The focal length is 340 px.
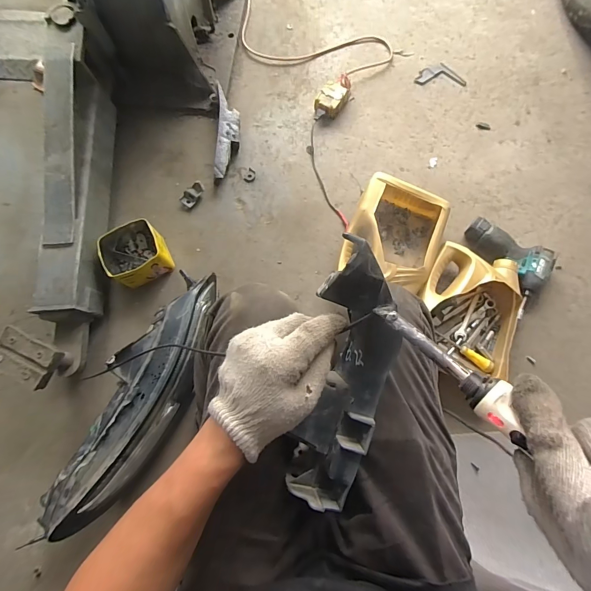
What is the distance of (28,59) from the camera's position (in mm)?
1038

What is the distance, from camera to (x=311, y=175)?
0.931m

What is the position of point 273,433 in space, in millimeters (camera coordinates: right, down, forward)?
(-18, 114, 280)

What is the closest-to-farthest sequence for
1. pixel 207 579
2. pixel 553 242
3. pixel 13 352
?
pixel 207 579 < pixel 13 352 < pixel 553 242

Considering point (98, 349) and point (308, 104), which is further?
point (308, 104)

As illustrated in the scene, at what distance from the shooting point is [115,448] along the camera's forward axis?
639mm

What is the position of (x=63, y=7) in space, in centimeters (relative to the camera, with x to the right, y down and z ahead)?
(-57.0, -70.8, 83.8)

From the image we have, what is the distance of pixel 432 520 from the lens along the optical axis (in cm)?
35.1

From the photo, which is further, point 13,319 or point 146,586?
point 13,319

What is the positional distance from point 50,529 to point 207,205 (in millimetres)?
752

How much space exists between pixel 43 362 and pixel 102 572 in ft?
1.688

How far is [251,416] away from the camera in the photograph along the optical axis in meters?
0.267

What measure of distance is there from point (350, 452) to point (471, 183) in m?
0.859

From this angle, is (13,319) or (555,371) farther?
(13,319)

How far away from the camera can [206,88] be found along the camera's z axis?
96.9 centimetres

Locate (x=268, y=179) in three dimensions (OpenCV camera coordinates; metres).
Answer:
(-0.074, -0.318, 0.936)

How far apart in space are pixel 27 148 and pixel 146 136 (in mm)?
362

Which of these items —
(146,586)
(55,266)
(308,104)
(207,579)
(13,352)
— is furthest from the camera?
(308,104)

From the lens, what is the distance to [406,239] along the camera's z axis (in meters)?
0.865

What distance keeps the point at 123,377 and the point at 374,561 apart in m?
0.524

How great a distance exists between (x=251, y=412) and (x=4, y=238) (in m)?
1.026

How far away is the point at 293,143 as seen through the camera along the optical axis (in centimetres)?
96.4

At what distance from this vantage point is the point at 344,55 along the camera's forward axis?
104.2 cm
